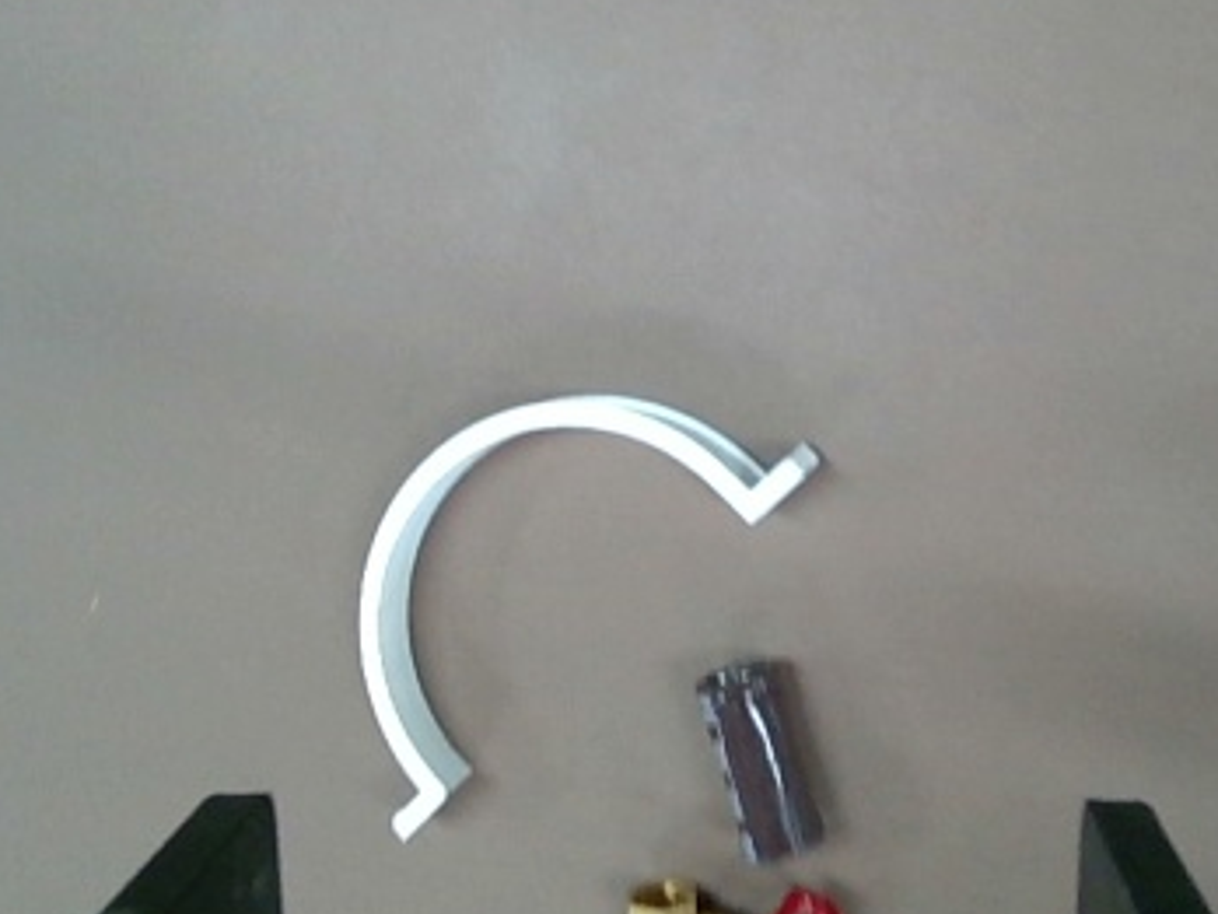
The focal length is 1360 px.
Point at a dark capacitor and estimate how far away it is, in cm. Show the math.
Position in the image: (761, 758)
Opposite edges: (740, 664), (782, 859)
Apparent size = √((782 − 740)² + (859 − 664)²) = 199 px
Real size ≈ 6.6 cm
Depth = focal length × real size / apparent size = 1360 × 6.6 / 199 = 45.1 cm
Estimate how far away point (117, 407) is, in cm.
51.7
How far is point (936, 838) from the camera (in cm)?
46.6
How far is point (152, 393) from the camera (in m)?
0.514
